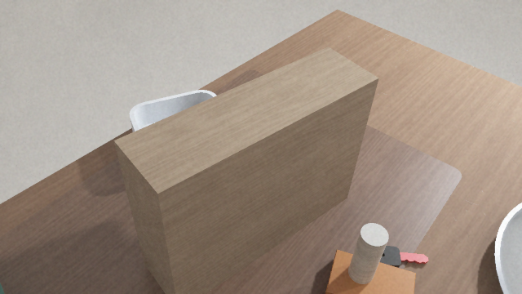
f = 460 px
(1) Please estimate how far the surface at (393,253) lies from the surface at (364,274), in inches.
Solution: 2.3 in.
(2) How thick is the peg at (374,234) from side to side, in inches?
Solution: 0.8 in.
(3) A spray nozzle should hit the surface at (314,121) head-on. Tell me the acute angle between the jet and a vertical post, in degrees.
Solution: 90°.
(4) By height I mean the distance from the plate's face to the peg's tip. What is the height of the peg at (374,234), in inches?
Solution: 2.1 in.
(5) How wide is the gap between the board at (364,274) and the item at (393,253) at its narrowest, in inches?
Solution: 0.3 in.
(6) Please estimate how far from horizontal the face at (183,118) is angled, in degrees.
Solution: 0°.
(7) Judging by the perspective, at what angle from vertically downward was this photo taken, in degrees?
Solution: 46°.
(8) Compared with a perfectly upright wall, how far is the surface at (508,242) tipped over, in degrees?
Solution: 62°.
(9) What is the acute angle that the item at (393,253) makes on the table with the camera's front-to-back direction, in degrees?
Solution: 88°.
